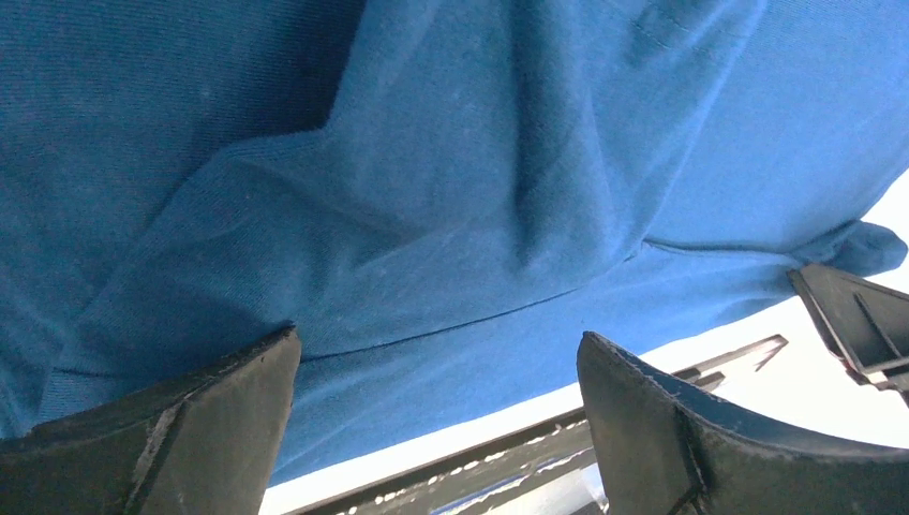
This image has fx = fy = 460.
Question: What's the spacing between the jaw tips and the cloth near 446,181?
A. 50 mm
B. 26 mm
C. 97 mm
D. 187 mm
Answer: A. 50 mm

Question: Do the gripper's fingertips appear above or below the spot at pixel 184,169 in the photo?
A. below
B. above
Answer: A. below

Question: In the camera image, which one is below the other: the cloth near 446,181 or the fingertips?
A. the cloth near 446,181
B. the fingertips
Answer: B. the fingertips

